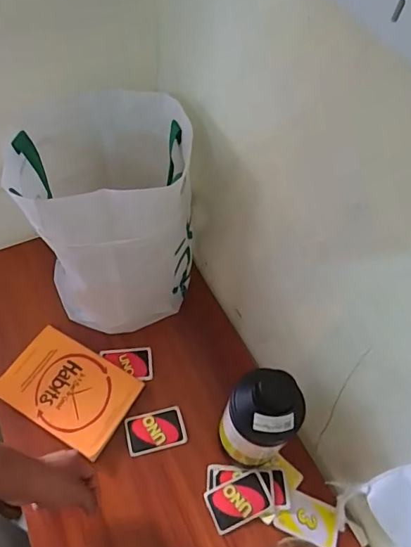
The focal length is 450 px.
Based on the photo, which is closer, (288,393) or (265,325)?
(288,393)

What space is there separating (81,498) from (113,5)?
647 millimetres

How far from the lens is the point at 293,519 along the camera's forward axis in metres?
0.65

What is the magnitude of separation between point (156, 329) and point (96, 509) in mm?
295

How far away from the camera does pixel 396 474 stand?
0.47 meters

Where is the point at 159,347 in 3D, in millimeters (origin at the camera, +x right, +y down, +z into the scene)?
(-80, 127, 774)

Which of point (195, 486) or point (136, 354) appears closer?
point (195, 486)

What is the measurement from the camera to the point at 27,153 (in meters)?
0.61

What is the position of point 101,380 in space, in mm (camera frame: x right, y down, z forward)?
(-167, 170, 720)

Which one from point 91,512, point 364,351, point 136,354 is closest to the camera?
point 364,351

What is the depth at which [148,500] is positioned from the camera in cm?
63.5

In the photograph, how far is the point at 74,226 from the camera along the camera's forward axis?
1.806 ft

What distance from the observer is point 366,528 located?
628 millimetres

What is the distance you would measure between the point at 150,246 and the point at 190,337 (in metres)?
0.26

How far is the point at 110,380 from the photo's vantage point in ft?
2.37

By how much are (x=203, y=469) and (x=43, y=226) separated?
0.42 metres

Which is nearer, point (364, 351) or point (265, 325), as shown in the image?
point (364, 351)

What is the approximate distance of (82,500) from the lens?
0.56 meters

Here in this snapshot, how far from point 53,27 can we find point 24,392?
548 millimetres

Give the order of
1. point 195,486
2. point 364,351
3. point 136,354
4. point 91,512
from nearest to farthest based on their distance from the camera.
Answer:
point 364,351, point 91,512, point 195,486, point 136,354

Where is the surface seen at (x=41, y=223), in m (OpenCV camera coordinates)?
(-0.202, -0.062, 0.542)

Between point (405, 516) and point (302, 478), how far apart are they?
8.49 inches

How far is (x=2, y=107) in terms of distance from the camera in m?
0.61
